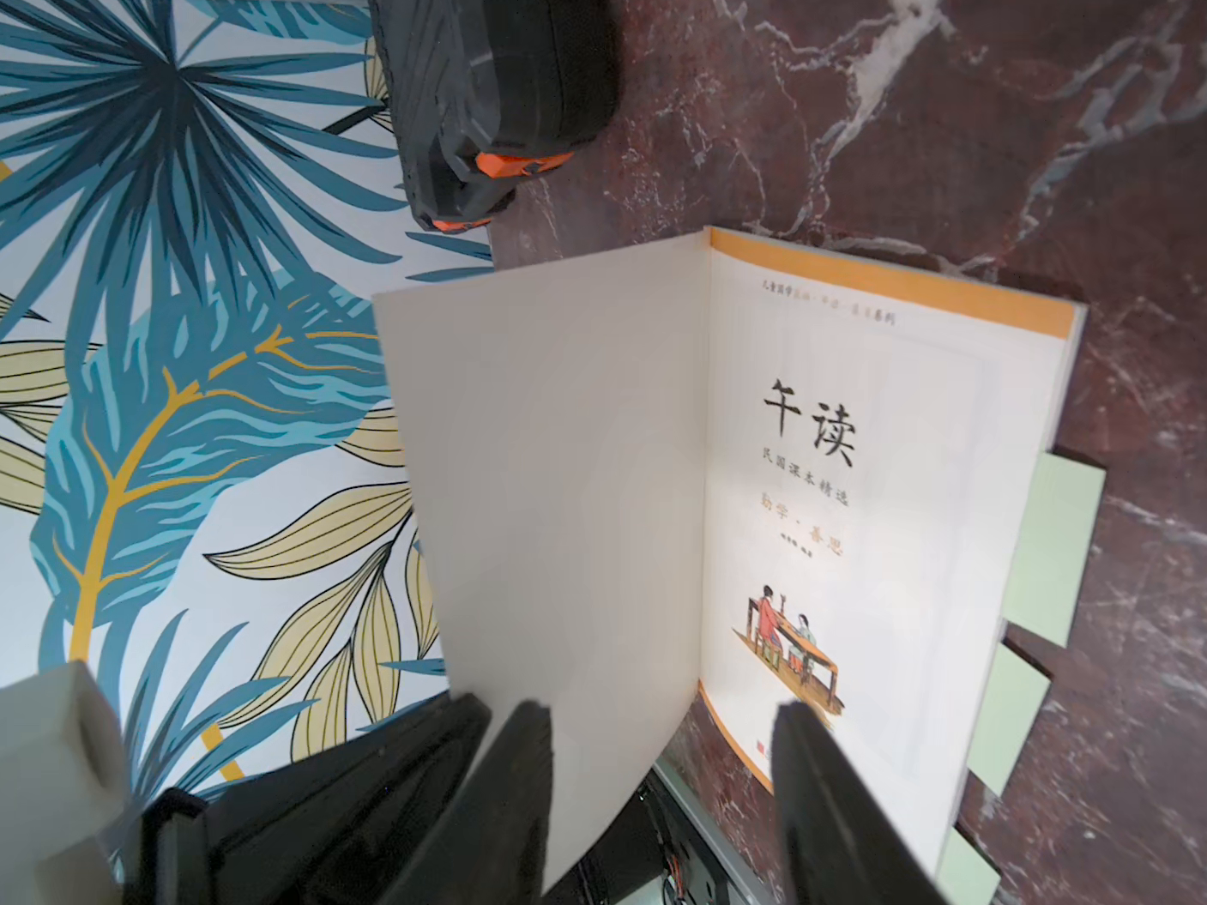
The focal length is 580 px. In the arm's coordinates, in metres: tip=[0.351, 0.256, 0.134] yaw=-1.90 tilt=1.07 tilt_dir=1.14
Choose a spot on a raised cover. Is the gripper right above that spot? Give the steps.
Raised cover: pixel (560, 475)
Where the gripper would land: (1078, 524)
Gap right in the picture: about -0.126 m
Gap up in the picture: about -0.022 m, after correcting for the viewing angle (in raw pixels, the point is above the landing spot)
Picture right, in the arm's axes = (cos(yaw), sin(yaw)) = (cos(-1.90), sin(-1.90)) = (-0.323, -0.946)
Picture up, in the arm's axes = (-sin(yaw), cos(yaw)) = (0.946, -0.323)
Move = gap right * picture right + gap up * picture up = -0.126 * (-0.323, -0.946) + (-0.022) * (0.946, -0.323) = (0.020, 0.126) m
New position = tip + move = (0.351, 0.256) + (0.020, 0.126) = (0.371, 0.382) m
Distance to move = sqrt(0.020^2 + 0.126^2) = 0.128 m
Lined up (within 0.02 m)? 0.128 >= 0.02, so no
